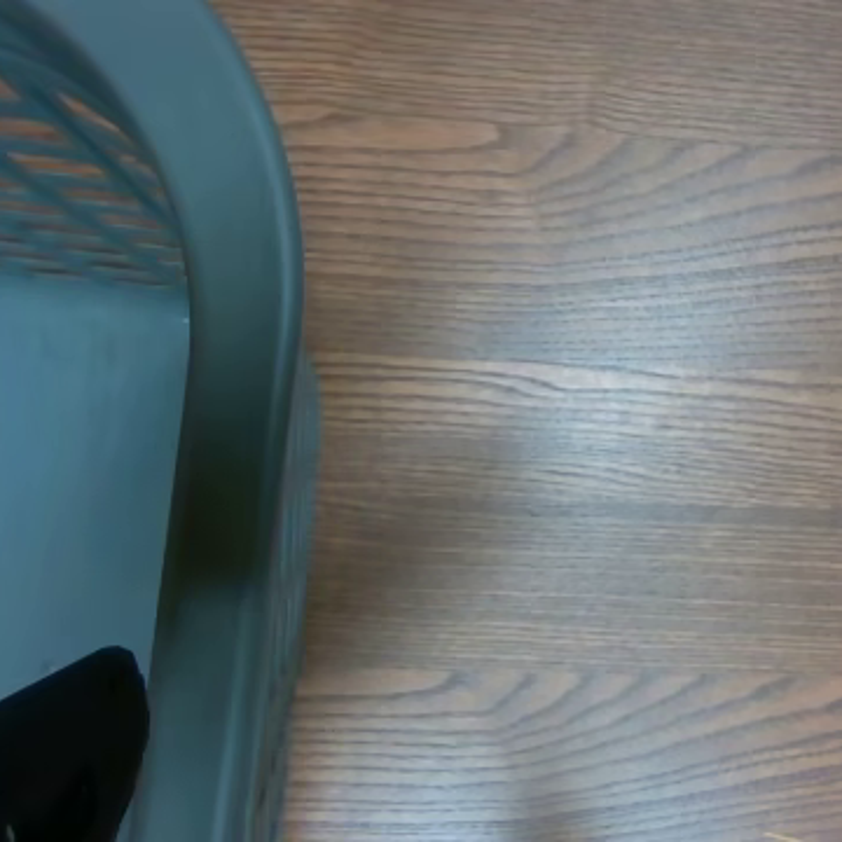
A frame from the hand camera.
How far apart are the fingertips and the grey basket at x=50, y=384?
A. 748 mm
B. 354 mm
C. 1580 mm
B.
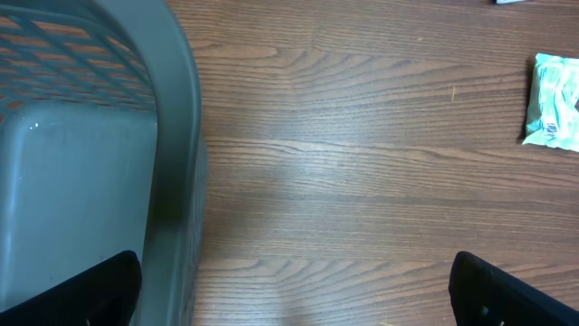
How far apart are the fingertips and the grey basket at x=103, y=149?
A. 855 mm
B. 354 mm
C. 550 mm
B.
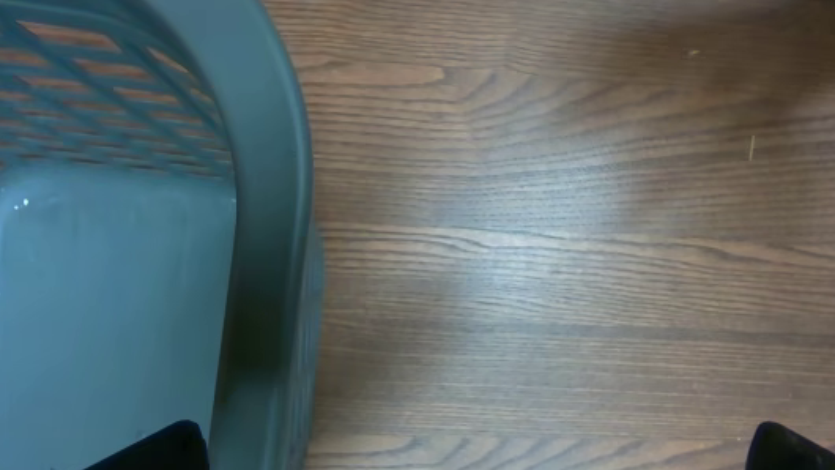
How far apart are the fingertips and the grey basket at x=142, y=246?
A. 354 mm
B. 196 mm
A.
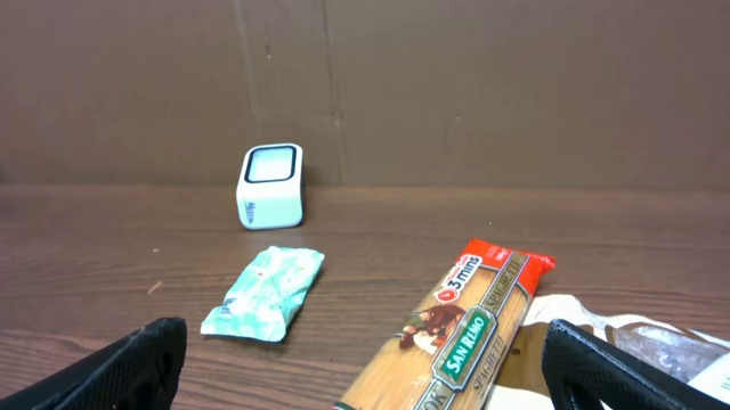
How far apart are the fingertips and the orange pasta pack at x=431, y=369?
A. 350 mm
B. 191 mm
B.
